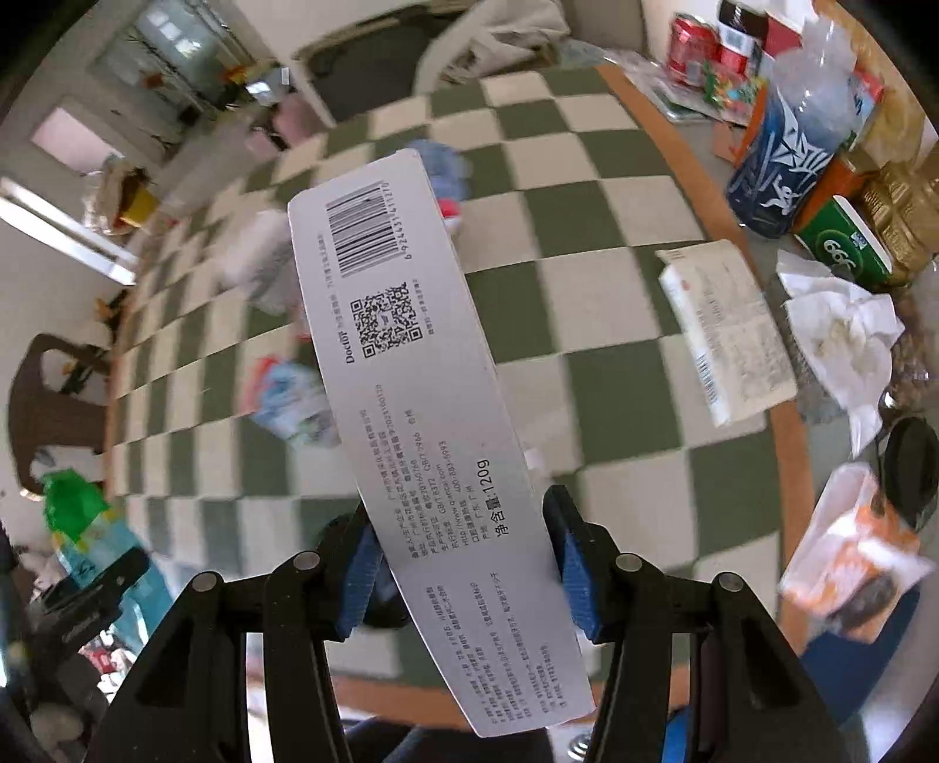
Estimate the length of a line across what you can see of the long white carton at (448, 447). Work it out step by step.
Actual size ≈ 4.6 cm
Opposite edges: (356, 479), (511, 426)
Size in pixels = √((511 − 356)² + (479 − 426)²) = 164 px
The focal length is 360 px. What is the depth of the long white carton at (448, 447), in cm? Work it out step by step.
Depth = focal length × actual size ÷ size in pixels = 360 × 4.6 ÷ 164 = 10.1 cm
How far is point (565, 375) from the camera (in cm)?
24.3
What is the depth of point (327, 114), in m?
0.779
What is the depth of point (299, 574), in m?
0.071
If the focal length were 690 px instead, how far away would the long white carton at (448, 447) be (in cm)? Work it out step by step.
Depth = focal length × actual size ÷ size in pixels = 690 × 4.6 ÷ 164 = 19.4 cm
